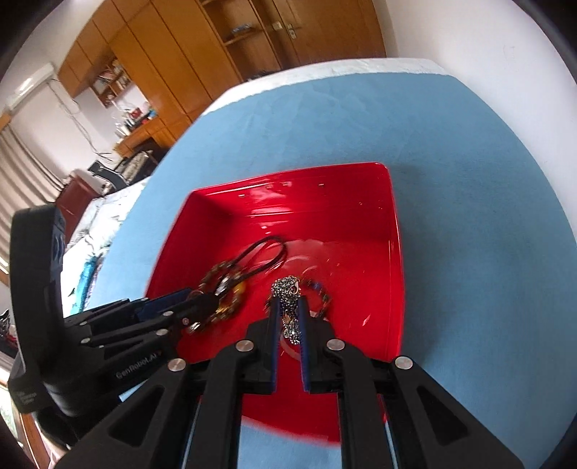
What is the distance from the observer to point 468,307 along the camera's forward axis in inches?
5.77

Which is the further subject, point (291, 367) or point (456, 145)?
point (456, 145)

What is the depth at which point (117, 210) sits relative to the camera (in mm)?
1278

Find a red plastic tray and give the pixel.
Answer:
(395, 260)

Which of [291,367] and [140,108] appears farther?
[140,108]

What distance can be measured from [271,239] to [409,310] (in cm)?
16.9

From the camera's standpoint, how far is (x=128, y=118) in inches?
83.94

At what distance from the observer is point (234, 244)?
10.93 inches

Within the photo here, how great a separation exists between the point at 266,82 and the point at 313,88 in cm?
32.1

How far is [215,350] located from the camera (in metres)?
0.208

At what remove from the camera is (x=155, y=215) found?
40.5cm

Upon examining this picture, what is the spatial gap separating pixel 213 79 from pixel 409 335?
7.175 ft

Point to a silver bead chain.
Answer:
(286,288)

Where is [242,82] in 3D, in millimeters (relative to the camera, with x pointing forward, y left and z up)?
(1518, 407, 1426)

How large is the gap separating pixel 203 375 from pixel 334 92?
603 millimetres

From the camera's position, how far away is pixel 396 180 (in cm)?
24.9

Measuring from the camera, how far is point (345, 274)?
0.208 m

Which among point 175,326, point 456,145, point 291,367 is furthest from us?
point 456,145

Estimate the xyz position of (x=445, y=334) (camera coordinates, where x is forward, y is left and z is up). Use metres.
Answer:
(0.145, -0.135, -0.077)
